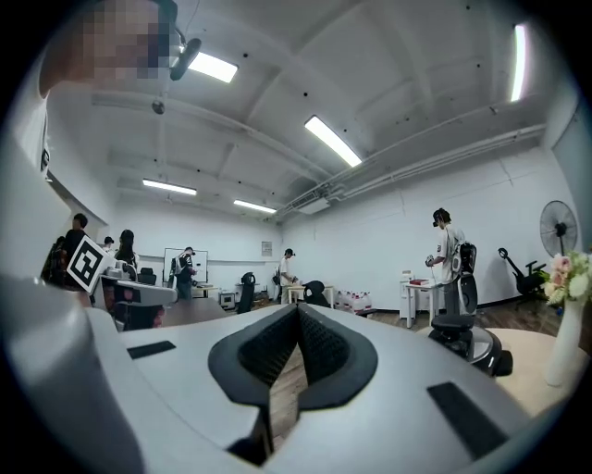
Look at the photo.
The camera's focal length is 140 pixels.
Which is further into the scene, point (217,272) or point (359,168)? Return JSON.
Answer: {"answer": "point (217,272)"}
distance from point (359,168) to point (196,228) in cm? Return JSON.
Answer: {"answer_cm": 485}
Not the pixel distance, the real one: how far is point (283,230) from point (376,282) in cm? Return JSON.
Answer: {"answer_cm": 402}
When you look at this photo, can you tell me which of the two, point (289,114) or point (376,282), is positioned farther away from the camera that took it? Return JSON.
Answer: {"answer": "point (376,282)"}
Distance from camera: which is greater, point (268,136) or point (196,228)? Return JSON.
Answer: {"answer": "point (196,228)"}
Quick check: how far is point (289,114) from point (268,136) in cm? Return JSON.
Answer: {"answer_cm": 55}
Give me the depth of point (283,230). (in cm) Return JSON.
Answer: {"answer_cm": 579}
